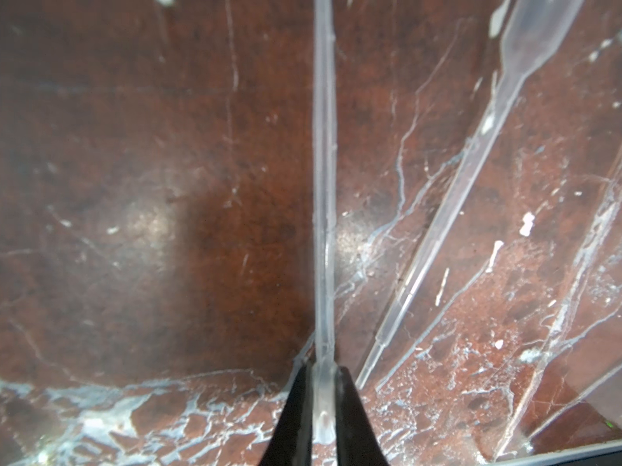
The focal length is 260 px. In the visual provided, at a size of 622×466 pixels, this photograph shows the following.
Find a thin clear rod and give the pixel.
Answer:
(324, 201)

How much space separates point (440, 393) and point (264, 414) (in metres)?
0.080

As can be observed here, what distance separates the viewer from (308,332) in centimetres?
8.9

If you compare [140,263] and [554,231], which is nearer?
[140,263]

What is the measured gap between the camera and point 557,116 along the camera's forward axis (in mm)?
74

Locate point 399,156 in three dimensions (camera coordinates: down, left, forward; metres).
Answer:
(-0.019, -0.024, 0.070)

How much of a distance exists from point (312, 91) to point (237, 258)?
0.146ft

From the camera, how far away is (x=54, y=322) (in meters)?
0.072

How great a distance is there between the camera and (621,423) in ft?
0.595

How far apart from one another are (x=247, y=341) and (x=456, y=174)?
3.19 inches

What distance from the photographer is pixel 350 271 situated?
8.2cm

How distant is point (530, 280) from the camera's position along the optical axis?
0.100 metres

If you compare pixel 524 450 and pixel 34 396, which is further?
pixel 524 450

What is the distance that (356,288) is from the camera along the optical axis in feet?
0.280

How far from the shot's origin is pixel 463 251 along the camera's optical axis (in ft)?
0.287

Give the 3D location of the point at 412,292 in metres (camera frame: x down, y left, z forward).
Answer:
(0.020, -0.036, 0.091)

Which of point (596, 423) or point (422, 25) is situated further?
point (596, 423)

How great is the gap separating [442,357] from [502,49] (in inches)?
4.07
